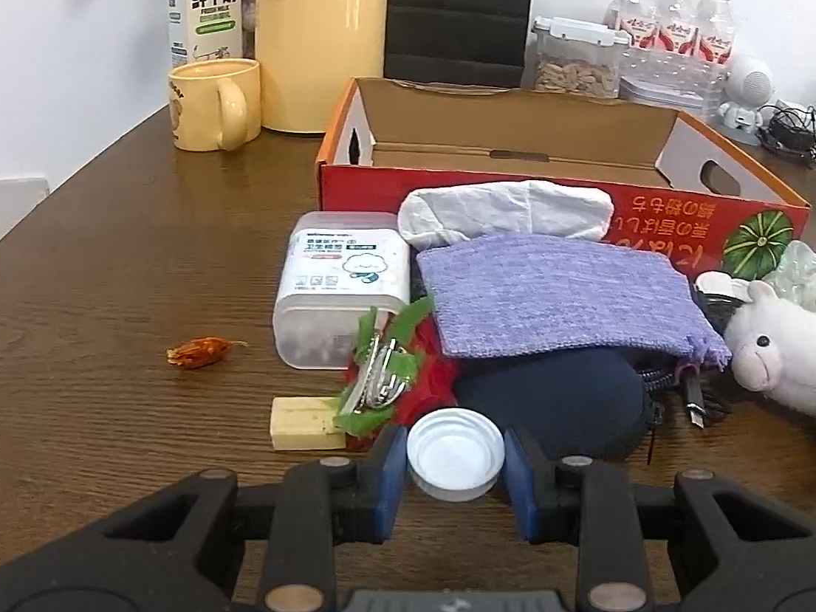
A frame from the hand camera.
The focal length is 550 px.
Question: Dragging both straight at the camera, does the yellow mug reach it before the orange wrapper?
[1] no [2] yes
Answer: 1

Question: If you cropped inward from the right edge of this photo, which would be cut off first, the white round cap at pixel <456, 454> or the yellow eraser block at pixel <303, 424>?
[1] the yellow eraser block [2] the white round cap
Answer: 2

Question: Which side of the purple knitted pouch, left or right in the camera view, faces away from the yellow mug?
[1] right [2] left
Answer: 1

Question: If the yellow eraser block at pixel <303, 424> were shoved sideways into the purple knitted pouch, which side of the yellow eraser block at pixel <303, 424> would take the hit, left or right, as the camera sees it?
[1] right [2] left
Answer: 1

Question: With view-space z negative in front of the camera, would the yellow eraser block at pixel <303, 424> or the yellow mug have a z of greater magnitude? Select the yellow eraser block at pixel <303, 424> or the yellow mug.
[1] the yellow mug [2] the yellow eraser block
Answer: 1

